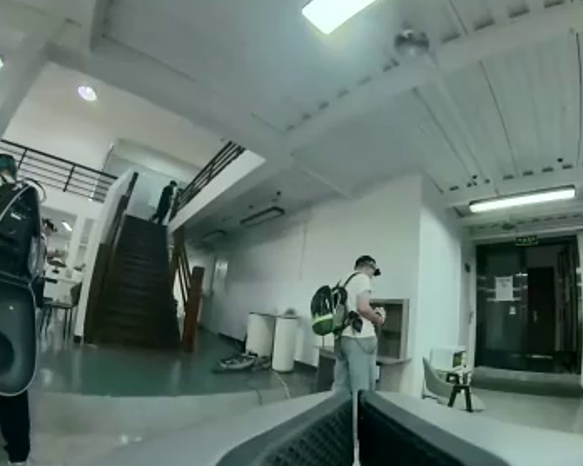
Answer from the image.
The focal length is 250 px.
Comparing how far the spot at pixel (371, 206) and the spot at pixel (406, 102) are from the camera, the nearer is the spot at pixel (406, 102).
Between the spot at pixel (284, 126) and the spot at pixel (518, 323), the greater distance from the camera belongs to the spot at pixel (518, 323).
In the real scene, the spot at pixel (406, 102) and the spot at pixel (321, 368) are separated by 297 cm, point to point.
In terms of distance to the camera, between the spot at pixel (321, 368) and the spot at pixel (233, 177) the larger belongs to the spot at pixel (233, 177).
